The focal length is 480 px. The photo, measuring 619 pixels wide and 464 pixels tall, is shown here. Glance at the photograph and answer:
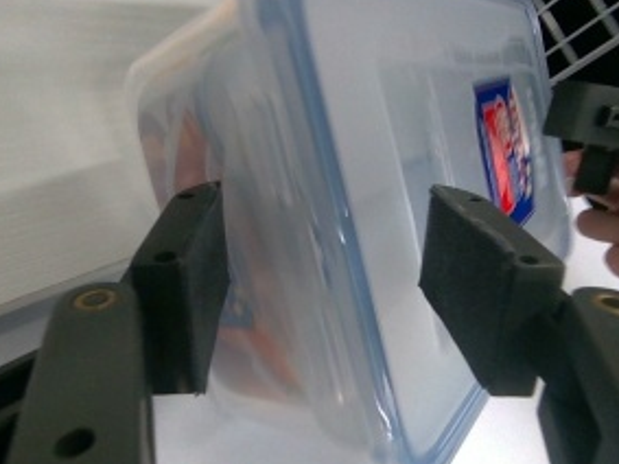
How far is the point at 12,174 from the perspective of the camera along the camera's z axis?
123 millimetres

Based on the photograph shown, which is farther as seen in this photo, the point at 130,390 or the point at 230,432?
the point at 230,432

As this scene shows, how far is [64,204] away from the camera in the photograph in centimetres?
13.1

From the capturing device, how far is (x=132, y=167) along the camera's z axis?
5.77 inches

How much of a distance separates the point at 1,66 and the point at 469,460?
23.3 centimetres

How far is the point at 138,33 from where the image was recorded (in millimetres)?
162

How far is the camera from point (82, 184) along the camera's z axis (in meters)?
0.136

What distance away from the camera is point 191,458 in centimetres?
13.5

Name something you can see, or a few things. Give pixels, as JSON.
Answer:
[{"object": "container", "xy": [379, 114]}]

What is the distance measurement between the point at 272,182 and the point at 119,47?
9.1cm

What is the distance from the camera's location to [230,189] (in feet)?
0.362

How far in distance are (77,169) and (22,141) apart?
0.051 ft

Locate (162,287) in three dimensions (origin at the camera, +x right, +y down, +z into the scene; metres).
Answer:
(-0.024, 0.009, 0.076)

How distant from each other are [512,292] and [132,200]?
0.110 m

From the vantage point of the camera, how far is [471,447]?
221 mm

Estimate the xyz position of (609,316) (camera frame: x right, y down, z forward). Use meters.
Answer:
(0.043, 0.012, 0.069)

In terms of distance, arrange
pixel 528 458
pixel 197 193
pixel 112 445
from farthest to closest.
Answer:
pixel 528 458
pixel 197 193
pixel 112 445
